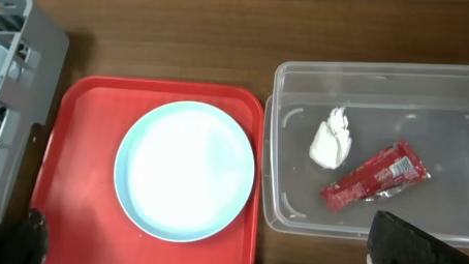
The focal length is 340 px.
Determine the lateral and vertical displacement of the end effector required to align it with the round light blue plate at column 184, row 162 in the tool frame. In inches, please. Left: 1.3 in, down: 7.6 in
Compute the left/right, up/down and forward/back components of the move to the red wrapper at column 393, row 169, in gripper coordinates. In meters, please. Right: 0.229 m, down: 0.176 m, forward: 0.273 m
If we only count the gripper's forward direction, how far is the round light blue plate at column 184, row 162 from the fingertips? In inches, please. 12.3 in
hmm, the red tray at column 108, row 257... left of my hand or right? Left
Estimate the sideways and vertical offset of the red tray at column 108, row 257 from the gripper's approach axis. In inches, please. Left: 5.0 in, down: 11.1 in
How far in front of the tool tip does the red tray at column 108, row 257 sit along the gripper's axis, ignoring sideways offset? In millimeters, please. 230 mm
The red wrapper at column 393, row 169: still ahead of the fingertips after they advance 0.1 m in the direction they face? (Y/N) Y
